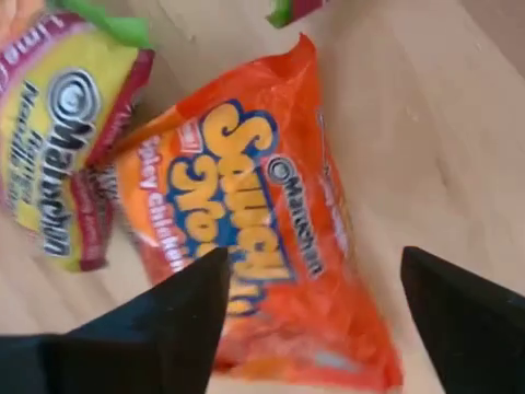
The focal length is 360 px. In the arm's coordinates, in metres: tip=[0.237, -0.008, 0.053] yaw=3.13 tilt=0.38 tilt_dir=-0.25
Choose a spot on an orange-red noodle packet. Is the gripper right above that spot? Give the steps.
Orange-red noodle packet: pixel (219, 180)
Going straight down, the gripper lands at: (342, 231)
Offset right in the picture ≈ -0.044 m
Offset up in the picture ≈ 0.018 m
Picture right, in the arm's axes = (cos(yaw), sin(yaw)) = (cos(3.13), sin(3.13)) = (-1.000, 0.012)
Picture up, in the arm's axes = (-sin(yaw), cos(yaw)) = (-0.012, -1.000)
Move = offset right × picture right + offset up × picture up = -0.044 × (-1.000, 0.012) + 0.018 × (-0.012, -1.000) = (0.044, -0.019) m
Target = tip + move = (0.237, -0.008) + (0.044, -0.019) = (0.281, -0.027) m
Length of the move = √(0.044² + (-0.019)²) = 0.048 m
Lined up (within 0.02 m)? 0.048 ≥ 0.02, so no
